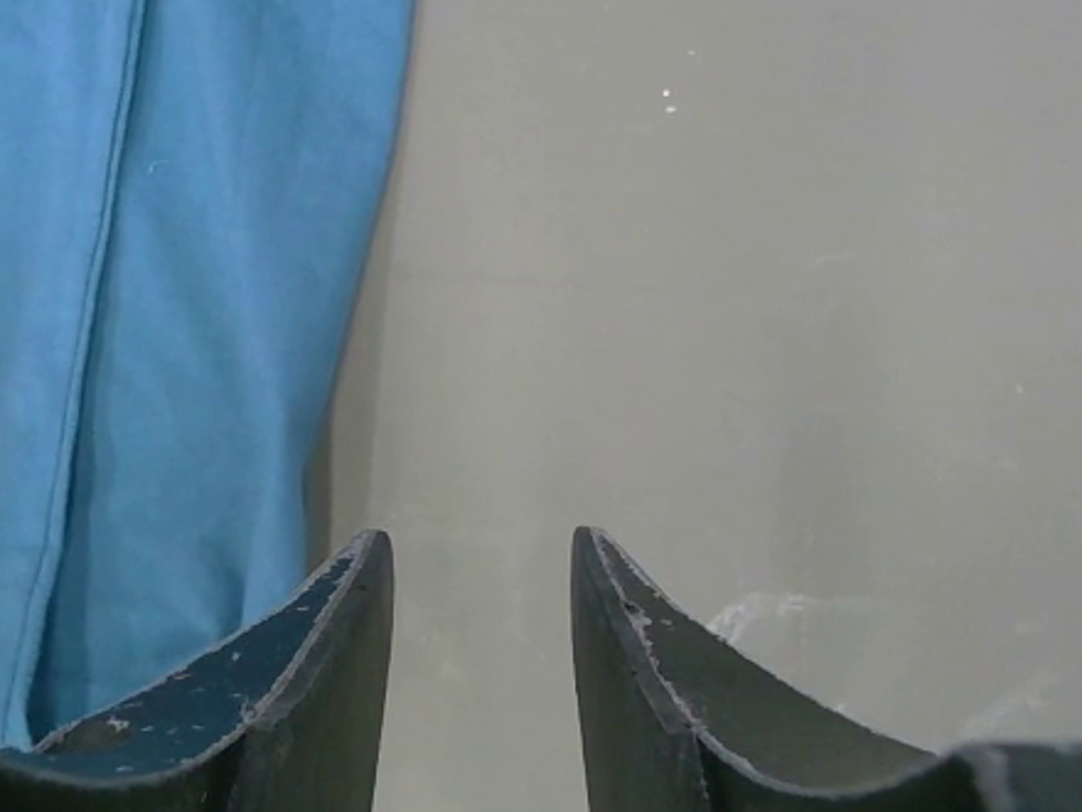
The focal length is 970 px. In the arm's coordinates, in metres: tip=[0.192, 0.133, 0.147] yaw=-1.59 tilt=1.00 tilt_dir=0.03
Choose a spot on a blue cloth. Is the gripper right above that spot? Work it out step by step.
Blue cloth: pixel (87, 57)
Spot straight below the gripper: (519, 543)
Error right in the image ~ -0.132 m
Error up in the image ~ 0.146 m
Image right, in the arm's axes = (cos(yaw), sin(yaw)) = (cos(-1.59), sin(-1.59)) = (-0.019, -1.000)
Image up, in the arm's axes = (-sin(yaw), cos(yaw)) = (1.000, -0.019)
Move = error right * image right + error up * image up = -0.132 * (-0.019, -1.000) + 0.146 * (1.000, -0.019) = (0.149, 0.129) m
Goal = tip + move = (0.192, 0.133) + (0.149, 0.129) = (0.341, 0.262) m
Distance to move = sqrt(0.149**2 + 0.129**2) = 0.197 m
Lined up (within 0.02 m)? 0.197 >= 0.02, so no
